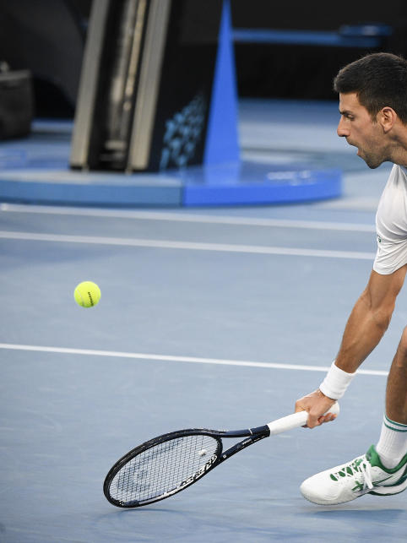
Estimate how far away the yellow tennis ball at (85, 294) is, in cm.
1050.0
